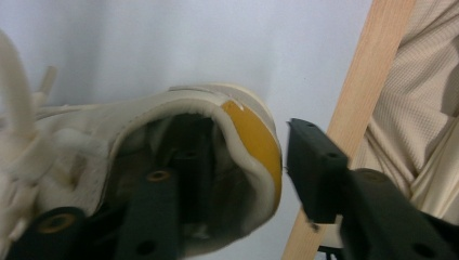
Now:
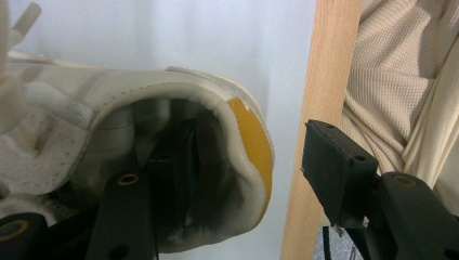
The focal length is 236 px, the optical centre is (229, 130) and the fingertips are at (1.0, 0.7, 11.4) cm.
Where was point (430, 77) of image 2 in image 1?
[451, 115]
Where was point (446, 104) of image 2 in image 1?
out of view
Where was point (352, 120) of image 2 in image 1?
[369, 141]
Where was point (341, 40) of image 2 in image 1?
[383, 49]
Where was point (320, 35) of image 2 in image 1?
[365, 39]
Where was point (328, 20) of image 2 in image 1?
[374, 27]
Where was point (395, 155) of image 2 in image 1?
[405, 184]
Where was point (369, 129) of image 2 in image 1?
[384, 153]
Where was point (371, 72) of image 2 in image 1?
[398, 98]
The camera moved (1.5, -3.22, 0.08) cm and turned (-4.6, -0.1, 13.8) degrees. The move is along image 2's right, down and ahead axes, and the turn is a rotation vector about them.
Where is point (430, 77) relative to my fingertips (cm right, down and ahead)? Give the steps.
Match in image 1: (451, 115)
Lens distortion: small
Without the rotation = (451, 115) rotated by (4.6, 0.1, -13.8) degrees = (443, 42)
Parallax in y = 42 − 77 = -35 px
Pixels from centre = 42 − 130 = -88 px
Depth = (focal length × move down − pixels from centre × move ahead) / parallax = (236 × (-3.22) − (-88) × 0.08) / (-35) = (-759.92 − (-7.04)) / (-35) = -752.88 / (-35) = 21.5 cm
Right of the camera ≈ 18.5 cm
Down from the camera ≈ -4.9 cm
From the fingertips = (right, down, depth) − fingertips = (18.5, -4.9, 21.5) − (1.0, 0.7, 11.4) = (17.5, -5.6, 10.1) cm
Between the fingers? no
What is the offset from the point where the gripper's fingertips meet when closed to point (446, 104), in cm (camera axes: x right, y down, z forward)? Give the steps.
Match in image 1: out of view, so can't triangulate
Depth by eye ≈ 19.2 cm
Right of the camera ≈ 17.9 cm
Down from the camera ≈ -2.1 cm
From the fingertips = (right, down, depth) − fingertips = (17.9, -2.1, 19.2) − (1.0, 0.7, 11.4) = (16.9, -2.8, 7.8) cm
Between the fingers? no
